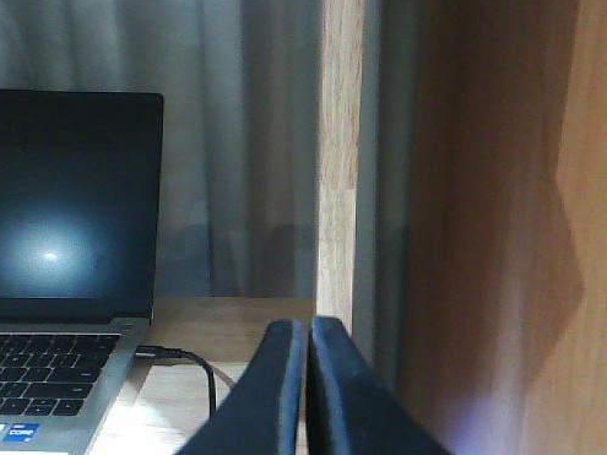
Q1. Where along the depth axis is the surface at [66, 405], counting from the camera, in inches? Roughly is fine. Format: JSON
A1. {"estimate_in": 17}

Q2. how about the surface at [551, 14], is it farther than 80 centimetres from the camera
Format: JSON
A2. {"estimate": false}

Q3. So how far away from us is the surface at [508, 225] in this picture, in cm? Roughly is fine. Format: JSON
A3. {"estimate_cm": 46}

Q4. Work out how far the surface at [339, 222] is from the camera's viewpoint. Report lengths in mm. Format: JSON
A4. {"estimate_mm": 292}

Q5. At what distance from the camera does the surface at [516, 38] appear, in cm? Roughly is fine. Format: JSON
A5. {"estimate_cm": 43}

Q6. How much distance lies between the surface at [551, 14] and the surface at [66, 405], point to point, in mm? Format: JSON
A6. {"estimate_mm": 420}

